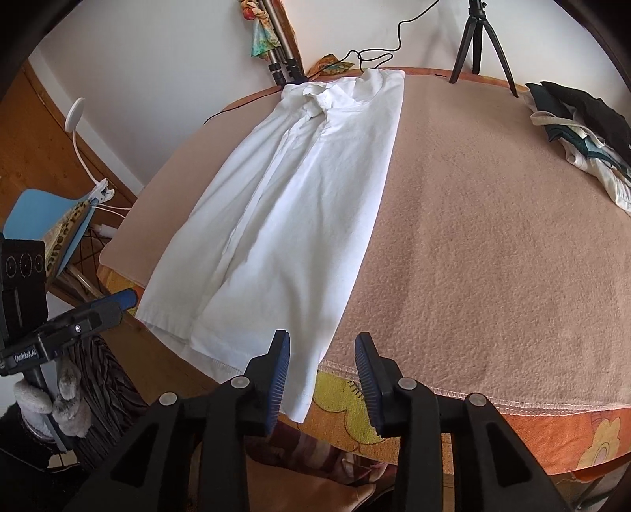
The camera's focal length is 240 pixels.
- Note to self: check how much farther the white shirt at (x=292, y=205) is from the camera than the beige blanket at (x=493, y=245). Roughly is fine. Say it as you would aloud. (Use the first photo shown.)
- Seven centimetres.
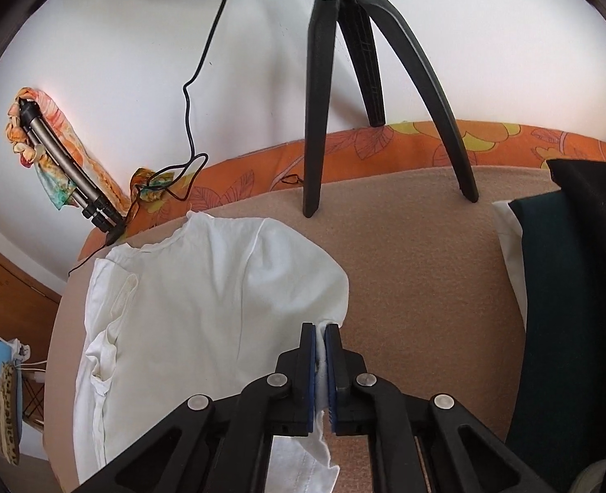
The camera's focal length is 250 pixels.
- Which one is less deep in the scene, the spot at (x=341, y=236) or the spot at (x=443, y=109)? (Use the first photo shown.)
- The spot at (x=341, y=236).
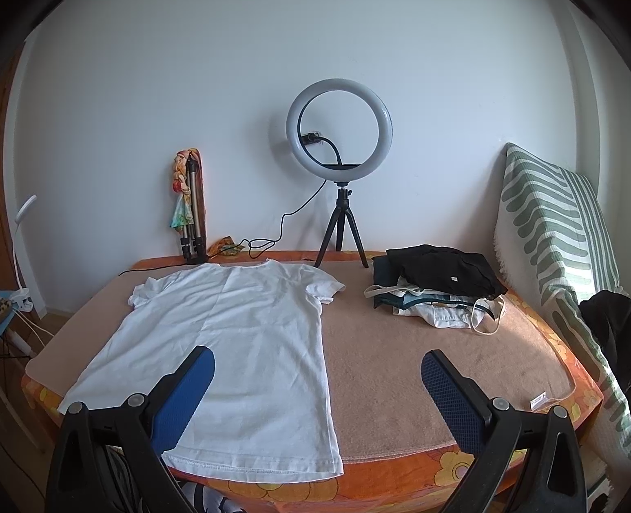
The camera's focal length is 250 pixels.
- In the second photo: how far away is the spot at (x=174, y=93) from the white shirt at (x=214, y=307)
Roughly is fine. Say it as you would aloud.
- Twenty-four centimetres.
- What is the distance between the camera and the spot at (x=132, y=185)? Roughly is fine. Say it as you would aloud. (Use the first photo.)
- One hundred twenty-seven centimetres.
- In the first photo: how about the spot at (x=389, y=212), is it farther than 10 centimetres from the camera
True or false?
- True.
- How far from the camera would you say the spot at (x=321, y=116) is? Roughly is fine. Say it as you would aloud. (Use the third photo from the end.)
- Twenty-nine centimetres.
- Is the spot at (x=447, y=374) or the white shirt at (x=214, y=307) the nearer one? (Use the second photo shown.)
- The spot at (x=447, y=374).
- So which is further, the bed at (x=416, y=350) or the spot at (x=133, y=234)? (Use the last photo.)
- The spot at (x=133, y=234).
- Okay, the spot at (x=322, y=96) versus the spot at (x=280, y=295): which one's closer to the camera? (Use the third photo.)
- The spot at (x=280, y=295).
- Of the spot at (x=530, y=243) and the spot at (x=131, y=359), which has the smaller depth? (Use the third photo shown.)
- The spot at (x=131, y=359).
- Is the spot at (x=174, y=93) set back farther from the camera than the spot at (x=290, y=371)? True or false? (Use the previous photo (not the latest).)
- True.
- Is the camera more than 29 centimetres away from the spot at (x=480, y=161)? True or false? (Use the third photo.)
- True.
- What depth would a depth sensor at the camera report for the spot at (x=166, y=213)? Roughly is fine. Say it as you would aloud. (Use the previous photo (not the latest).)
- Thirty centimetres.
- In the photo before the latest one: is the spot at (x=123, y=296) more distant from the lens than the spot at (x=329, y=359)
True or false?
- True.
